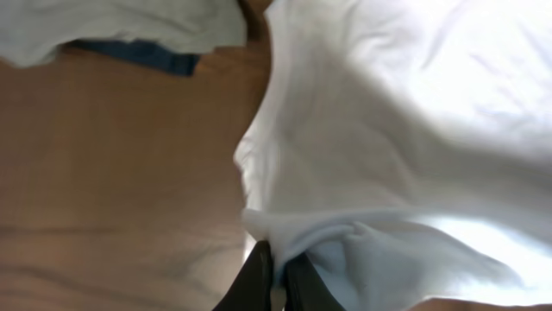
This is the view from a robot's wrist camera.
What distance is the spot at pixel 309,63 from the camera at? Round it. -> 30 cm
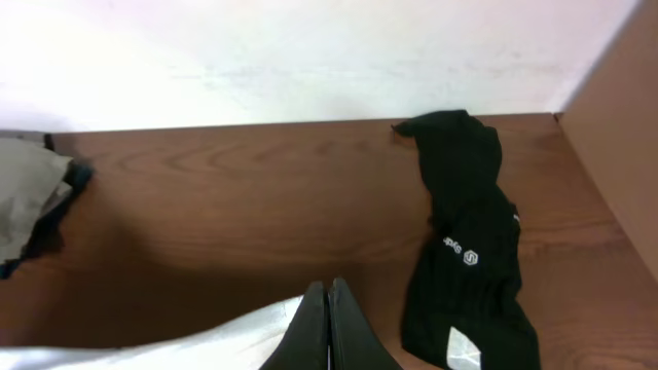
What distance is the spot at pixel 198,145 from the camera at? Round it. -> 76 cm
